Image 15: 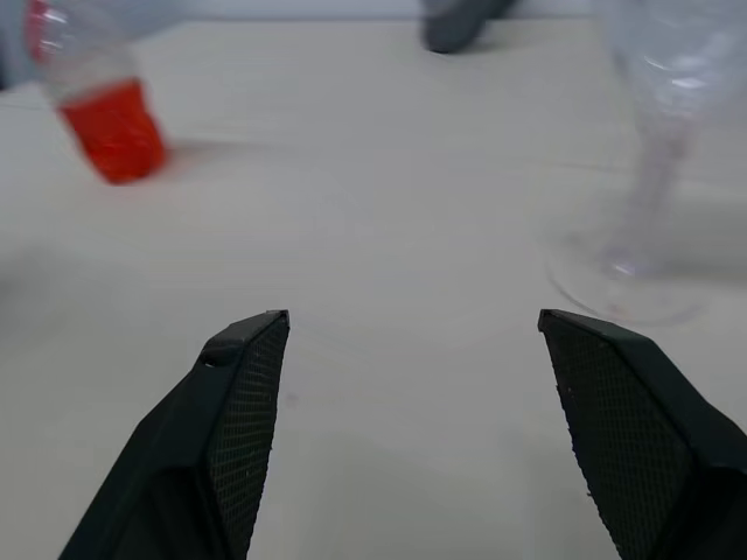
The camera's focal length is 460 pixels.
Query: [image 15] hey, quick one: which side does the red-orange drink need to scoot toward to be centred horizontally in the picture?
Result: right
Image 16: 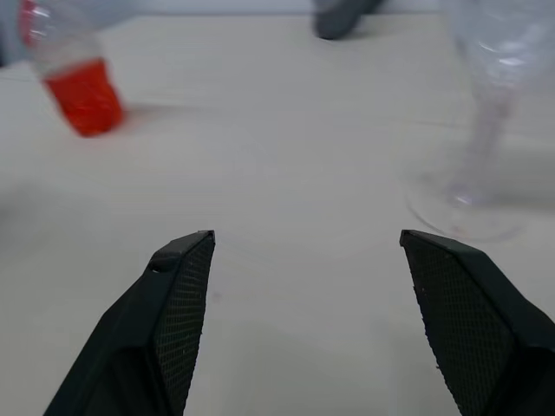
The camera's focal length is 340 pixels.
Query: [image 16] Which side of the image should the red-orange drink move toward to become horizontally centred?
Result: right
